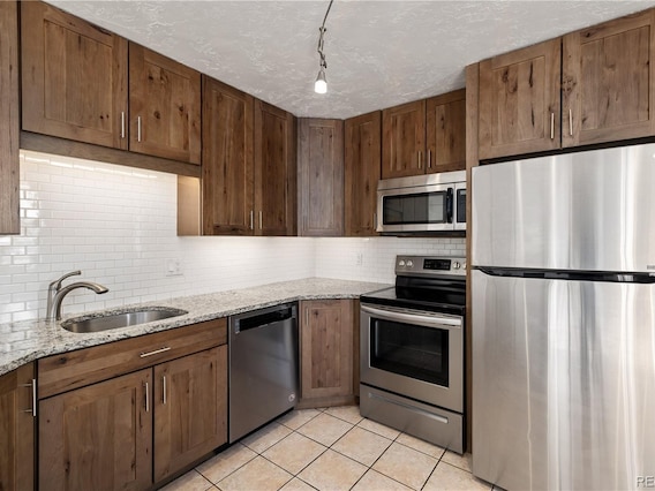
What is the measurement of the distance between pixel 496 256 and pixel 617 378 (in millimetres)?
745

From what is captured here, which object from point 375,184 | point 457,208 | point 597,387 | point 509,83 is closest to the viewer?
point 597,387

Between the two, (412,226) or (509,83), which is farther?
(412,226)

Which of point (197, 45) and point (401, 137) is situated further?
point (401, 137)

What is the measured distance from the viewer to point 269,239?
128 inches

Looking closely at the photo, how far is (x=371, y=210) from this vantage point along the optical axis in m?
2.84

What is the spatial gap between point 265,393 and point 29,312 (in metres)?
1.41

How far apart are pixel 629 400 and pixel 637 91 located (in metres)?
1.41

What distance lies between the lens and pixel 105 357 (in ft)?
5.19

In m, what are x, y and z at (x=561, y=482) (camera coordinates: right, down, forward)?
(1.14, 1.16, 1.60)

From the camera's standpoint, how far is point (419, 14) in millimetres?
1583

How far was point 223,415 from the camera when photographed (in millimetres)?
2093

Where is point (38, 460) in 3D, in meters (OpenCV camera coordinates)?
(-1.15, 0.86, 1.40)

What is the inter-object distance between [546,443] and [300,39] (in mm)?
2430

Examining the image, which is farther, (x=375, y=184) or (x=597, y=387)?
(x=375, y=184)

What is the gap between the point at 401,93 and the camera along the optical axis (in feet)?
8.16

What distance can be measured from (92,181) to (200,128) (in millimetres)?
703

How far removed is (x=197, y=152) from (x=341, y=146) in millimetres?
1288

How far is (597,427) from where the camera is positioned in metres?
1.51

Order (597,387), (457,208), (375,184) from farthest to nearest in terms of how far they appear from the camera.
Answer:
(375,184)
(457,208)
(597,387)

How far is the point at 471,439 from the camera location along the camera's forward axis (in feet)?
6.91

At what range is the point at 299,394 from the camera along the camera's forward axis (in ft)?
8.71

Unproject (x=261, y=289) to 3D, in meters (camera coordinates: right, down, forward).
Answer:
(-0.56, 0.38, 2.92)
